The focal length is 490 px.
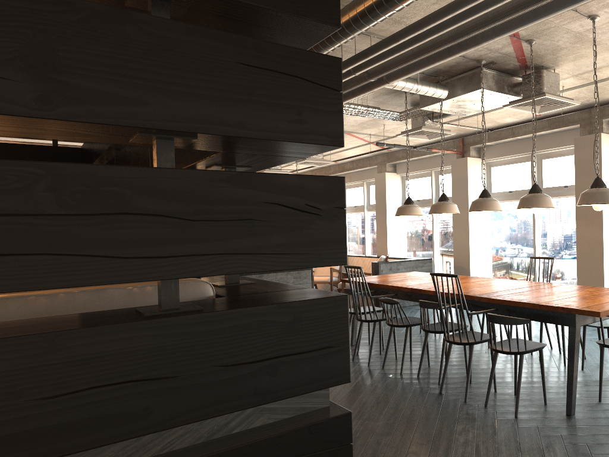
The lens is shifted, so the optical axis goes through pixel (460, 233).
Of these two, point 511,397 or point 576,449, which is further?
point 511,397

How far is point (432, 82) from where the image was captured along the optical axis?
5338mm

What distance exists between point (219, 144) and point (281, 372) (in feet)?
2.34

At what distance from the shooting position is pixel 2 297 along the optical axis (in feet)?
4.46

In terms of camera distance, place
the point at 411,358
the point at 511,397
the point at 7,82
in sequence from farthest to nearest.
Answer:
the point at 411,358, the point at 511,397, the point at 7,82

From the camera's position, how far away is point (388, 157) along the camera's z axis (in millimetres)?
11169

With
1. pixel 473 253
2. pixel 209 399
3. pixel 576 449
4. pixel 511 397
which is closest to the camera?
pixel 209 399

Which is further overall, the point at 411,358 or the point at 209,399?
the point at 411,358

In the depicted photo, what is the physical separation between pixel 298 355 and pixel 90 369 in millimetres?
511

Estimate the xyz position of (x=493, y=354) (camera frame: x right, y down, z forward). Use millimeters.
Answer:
(275, 1032, 4207)

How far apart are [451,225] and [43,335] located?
9.19m

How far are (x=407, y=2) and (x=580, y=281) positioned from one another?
205 inches

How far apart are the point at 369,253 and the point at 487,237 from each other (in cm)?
436

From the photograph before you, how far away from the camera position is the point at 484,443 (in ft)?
10.5

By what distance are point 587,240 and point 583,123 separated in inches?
68.2

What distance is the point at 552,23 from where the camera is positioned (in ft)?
13.7

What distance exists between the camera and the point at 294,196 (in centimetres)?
150

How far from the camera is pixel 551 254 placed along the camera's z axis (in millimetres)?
8362

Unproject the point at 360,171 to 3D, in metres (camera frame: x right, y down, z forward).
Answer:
(-2.57, -1.57, 12.59)

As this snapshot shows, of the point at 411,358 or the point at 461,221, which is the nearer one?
the point at 411,358

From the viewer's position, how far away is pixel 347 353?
1.62 meters

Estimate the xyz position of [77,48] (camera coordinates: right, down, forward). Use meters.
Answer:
(-0.90, -0.43, 1.16)

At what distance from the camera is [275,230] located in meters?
1.46
